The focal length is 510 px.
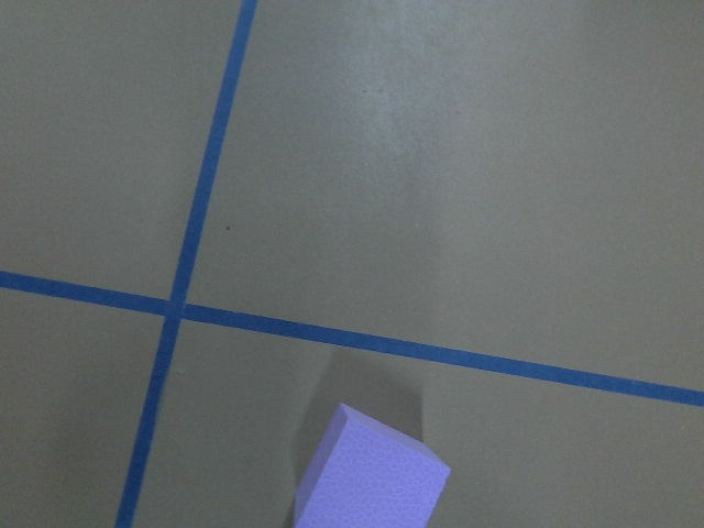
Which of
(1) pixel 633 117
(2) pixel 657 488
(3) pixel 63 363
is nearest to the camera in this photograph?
(3) pixel 63 363

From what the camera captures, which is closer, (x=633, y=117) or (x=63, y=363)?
(x=63, y=363)

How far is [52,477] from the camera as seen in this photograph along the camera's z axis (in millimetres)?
303

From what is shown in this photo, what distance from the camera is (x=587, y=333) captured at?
343mm

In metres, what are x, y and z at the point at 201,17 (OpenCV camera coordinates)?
(-0.101, -0.165, 0.341)

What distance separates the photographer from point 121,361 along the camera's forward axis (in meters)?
0.314

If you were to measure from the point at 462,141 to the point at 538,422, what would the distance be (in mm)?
195

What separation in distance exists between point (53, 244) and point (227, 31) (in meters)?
0.179

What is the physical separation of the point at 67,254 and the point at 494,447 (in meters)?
0.298

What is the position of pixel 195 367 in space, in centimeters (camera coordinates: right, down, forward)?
(-9.8, 6.6, 31.7)

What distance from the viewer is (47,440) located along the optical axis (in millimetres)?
305

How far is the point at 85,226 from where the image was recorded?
0.320m

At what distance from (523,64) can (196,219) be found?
0.250 metres

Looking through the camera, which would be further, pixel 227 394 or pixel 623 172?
pixel 623 172

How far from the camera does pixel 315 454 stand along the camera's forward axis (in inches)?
12.46

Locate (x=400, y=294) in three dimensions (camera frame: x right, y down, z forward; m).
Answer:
(0.032, 0.021, 0.333)

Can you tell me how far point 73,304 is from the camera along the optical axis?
0.315 meters

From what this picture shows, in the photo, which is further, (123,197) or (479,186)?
(479,186)

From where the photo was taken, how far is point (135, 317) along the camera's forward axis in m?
0.318

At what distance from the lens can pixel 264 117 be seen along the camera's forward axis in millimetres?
338

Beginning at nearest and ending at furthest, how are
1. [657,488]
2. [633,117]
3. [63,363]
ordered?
[63,363] < [657,488] < [633,117]

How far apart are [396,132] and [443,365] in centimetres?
15.9

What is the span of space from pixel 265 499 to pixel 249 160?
0.215 meters
